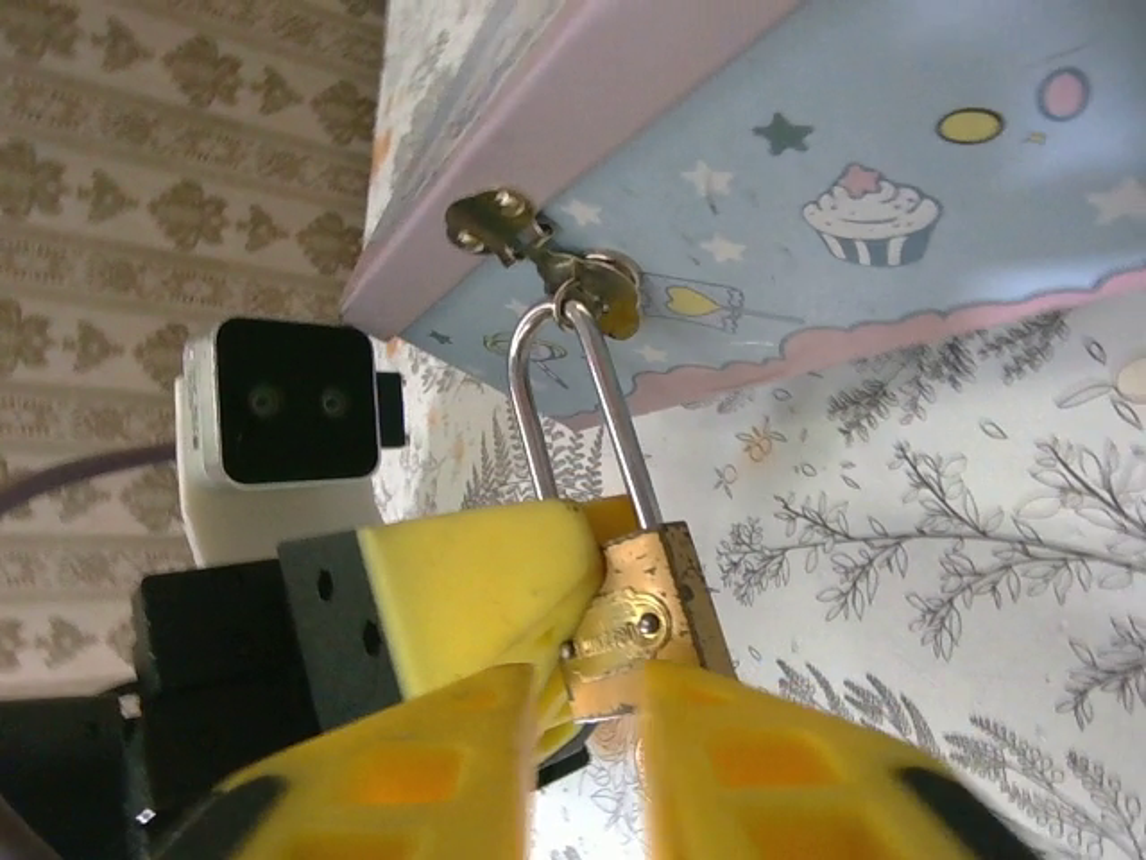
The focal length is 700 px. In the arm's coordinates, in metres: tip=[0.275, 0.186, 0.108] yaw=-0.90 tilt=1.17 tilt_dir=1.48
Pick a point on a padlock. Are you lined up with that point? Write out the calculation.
Padlock: pixel (643, 601)
Going straight down, the gripper lands at: (1001, 655)
Error right in the picture ~ -0.002 m
Error up in the picture ~ 0.012 m
Picture right, in the arm's axes = (cos(yaw), sin(yaw)) = (cos(-0.90), sin(-0.90)) = (0.622, -0.783)
Picture up, in the arm's axes = (-sin(yaw), cos(yaw)) = (0.783, 0.622)
Move = error right * picture right + error up * picture up = -0.002 * (0.622, -0.783) + 0.012 * (0.783, 0.622) = (0.008, 0.009) m
Target = tip + move = (0.275, 0.186) + (0.008, 0.009) = (0.283, 0.195) m
Length of the move = sqrt(0.008**2 + 0.009**2) = 0.012 m
Lined up (within 0.02 m)? 0.012 < 0.02, so yes
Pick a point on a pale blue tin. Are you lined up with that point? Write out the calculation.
Pale blue tin: pixel (932, 269)
Going straight down, the gripper lands at: (1001, 655)
Error right in the picture ~ 0.029 m, ignoring height (the point only appears left of the landing spot because of the viewpoint)
Error up in the picture ~ 0.060 m
Picture right, in the arm's axes = (cos(yaw), sin(yaw)) = (cos(-0.90), sin(-0.90)) = (0.622, -0.783)
Picture up, in the arm's axes = (-sin(yaw), cos(yaw)) = (0.783, 0.622)
Move = error right * picture right + error up * picture up = 0.029 * (0.622, -0.783) + 0.060 * (0.783, 0.622) = (0.065, 0.015) m
Target = tip + move = (0.275, 0.186) + (0.065, 0.015) = (0.340, 0.201) m
Length of the move = sqrt(0.065**2 + 0.015**2) = 0.067 m
Lined up (within 0.02 m)? 0.067 >= 0.02, so no
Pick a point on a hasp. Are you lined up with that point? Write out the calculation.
Hasp: pixel (575, 285)
Going straight down, the gripper lands at: (1001, 655)
Error right in the picture ~ -0.011 m
Error up in the picture ~ 0.065 m
Picture right, in the arm's axes = (cos(yaw), sin(yaw)) = (cos(-0.90), sin(-0.90)) = (0.622, -0.783)
Picture up, in the arm's axes = (-sin(yaw), cos(yaw)) = (0.783, 0.622)
Move = error right * picture right + error up * picture up = -0.011 * (0.622, -0.783) + 0.065 * (0.783, 0.622) = (0.044, 0.049) m
Target = tip + move = (0.275, 0.186) + (0.044, 0.049) = (0.319, 0.235) m
Length of the move = sqrt(0.044**2 + 0.049**2) = 0.066 m
Lined up (within 0.02 m)? 0.066 >= 0.02, so no
